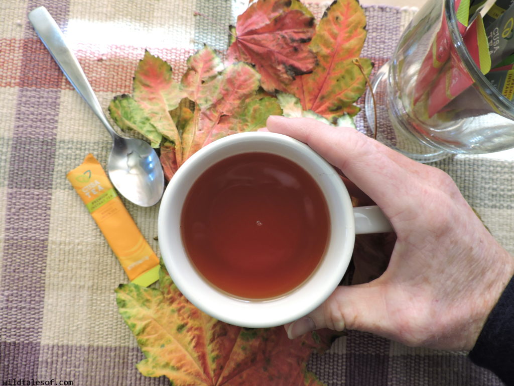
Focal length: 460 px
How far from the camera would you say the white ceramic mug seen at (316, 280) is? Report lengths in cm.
23.8
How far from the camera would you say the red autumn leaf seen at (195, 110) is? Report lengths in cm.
28.2
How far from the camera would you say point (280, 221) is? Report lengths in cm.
25.4
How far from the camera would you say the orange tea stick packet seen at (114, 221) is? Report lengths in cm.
28.9
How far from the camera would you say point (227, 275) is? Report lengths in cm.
25.4
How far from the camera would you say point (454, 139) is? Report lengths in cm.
26.4
